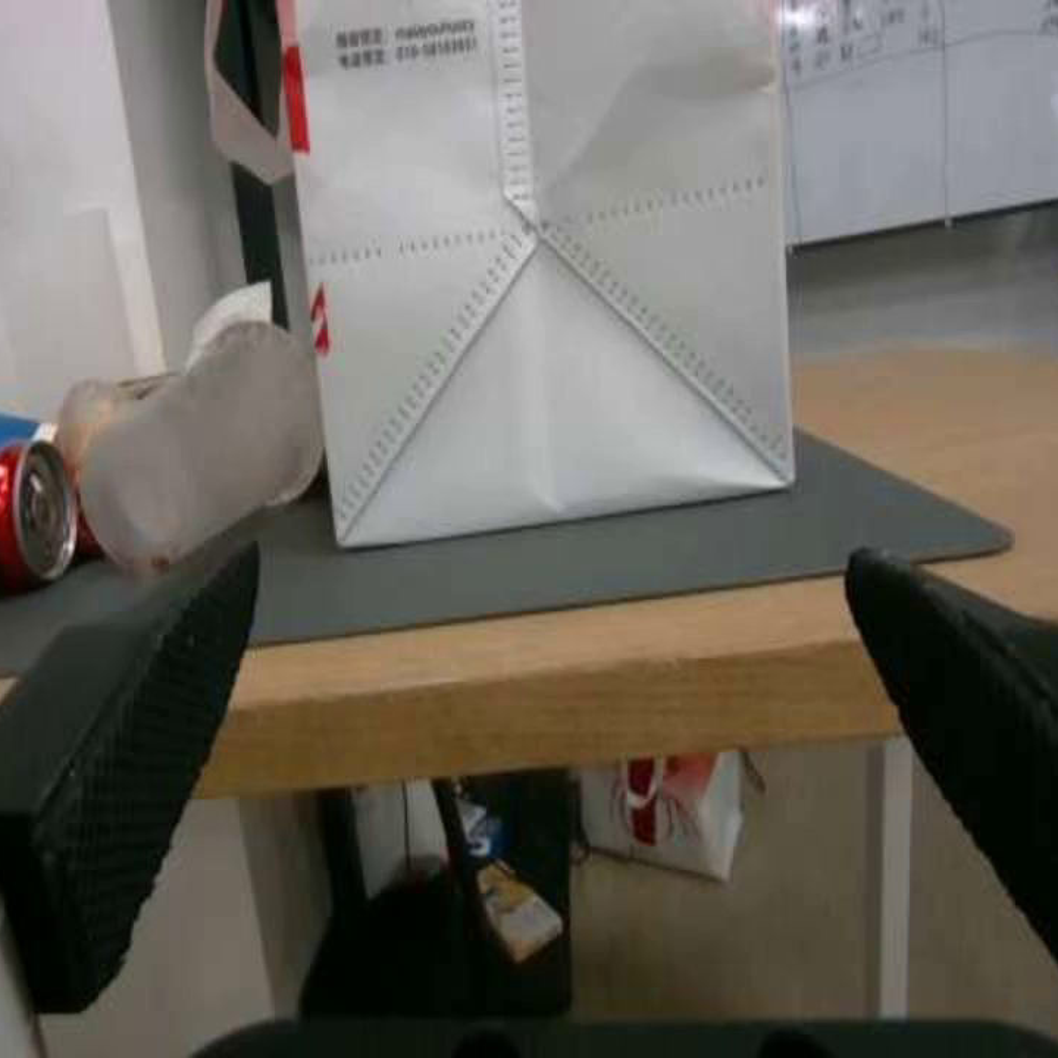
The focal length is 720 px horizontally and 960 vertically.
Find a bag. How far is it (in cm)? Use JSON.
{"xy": [538, 185], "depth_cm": 29.5}
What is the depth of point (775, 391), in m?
0.29
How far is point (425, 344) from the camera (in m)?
0.31
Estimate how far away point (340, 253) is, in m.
0.30
